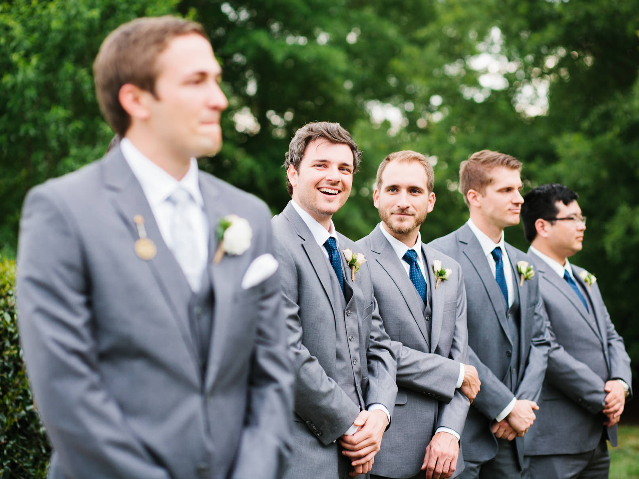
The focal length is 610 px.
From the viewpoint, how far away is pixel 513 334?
4.42 m

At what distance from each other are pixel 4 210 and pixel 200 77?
11857mm

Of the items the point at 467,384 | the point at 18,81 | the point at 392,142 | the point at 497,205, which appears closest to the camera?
the point at 467,384

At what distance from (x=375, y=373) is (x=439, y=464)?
70 cm

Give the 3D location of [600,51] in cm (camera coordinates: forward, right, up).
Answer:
(1209, 553, 371)

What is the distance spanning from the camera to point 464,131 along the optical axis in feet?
48.9

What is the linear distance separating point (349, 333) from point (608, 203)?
9972 mm

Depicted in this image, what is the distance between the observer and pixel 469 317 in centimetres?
437

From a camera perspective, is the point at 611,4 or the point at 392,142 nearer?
the point at 611,4

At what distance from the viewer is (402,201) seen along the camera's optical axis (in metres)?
3.97

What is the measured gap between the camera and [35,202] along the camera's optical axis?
1.78m

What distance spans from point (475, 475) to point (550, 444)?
2.95 feet

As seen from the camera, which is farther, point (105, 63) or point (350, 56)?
point (350, 56)

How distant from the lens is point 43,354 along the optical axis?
66.4 inches

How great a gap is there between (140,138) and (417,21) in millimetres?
20068

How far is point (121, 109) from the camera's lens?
6.43 ft

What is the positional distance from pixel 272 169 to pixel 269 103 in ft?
8.55

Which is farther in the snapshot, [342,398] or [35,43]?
[35,43]

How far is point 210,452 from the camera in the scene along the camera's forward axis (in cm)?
182

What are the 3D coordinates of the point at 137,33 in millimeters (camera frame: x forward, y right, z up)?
(1904, -566, 639)

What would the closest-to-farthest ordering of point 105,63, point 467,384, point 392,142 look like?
point 105,63, point 467,384, point 392,142

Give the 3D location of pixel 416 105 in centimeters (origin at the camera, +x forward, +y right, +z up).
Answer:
(1672, 264, 364)

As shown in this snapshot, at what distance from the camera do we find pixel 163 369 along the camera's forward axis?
1.79 m
